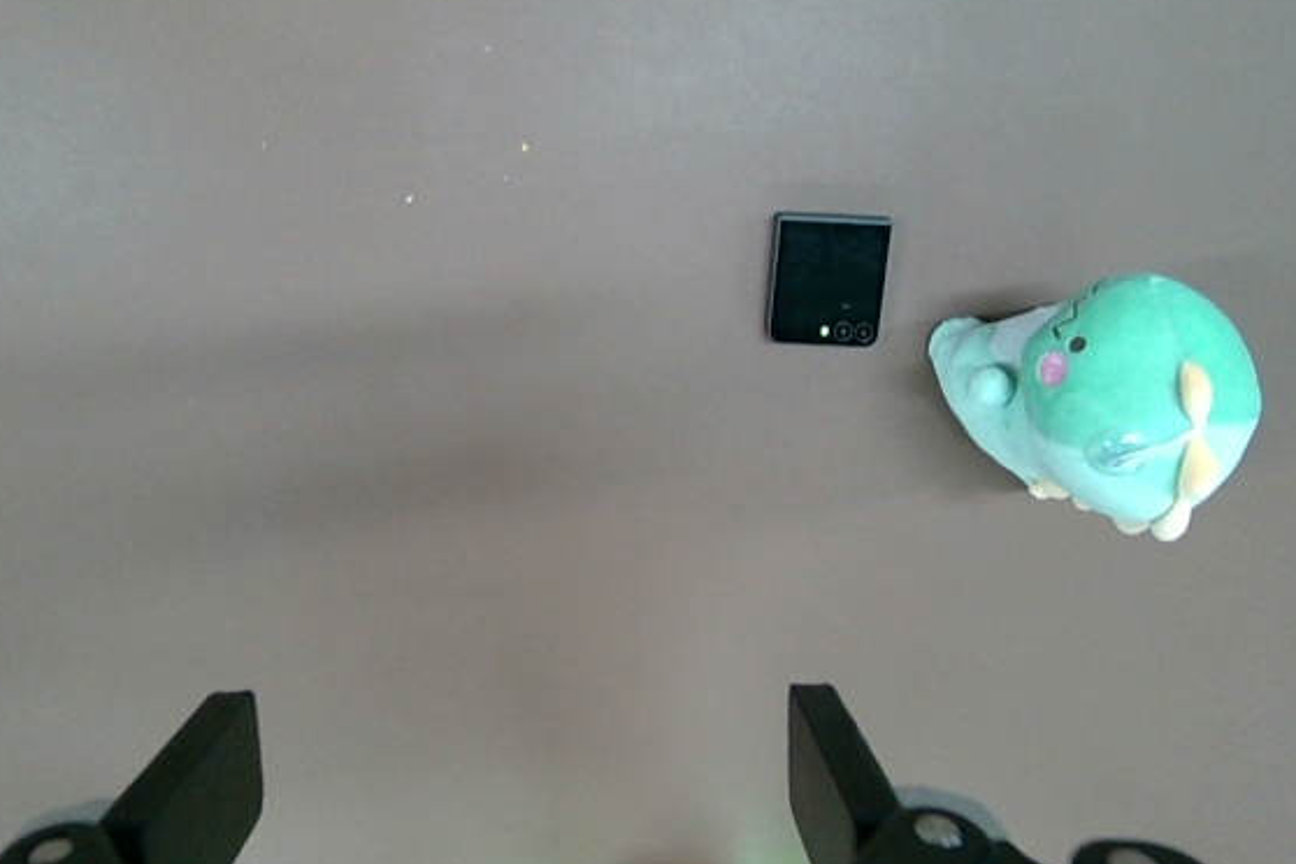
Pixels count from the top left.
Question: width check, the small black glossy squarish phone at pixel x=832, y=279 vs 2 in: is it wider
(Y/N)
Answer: Y

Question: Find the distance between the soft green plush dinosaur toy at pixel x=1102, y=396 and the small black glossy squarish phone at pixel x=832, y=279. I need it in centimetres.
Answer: about 18.4 cm

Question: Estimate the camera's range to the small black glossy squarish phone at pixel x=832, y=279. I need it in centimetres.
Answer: about 57.2 cm

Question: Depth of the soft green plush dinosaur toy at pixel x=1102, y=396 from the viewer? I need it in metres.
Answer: about 0.428 m

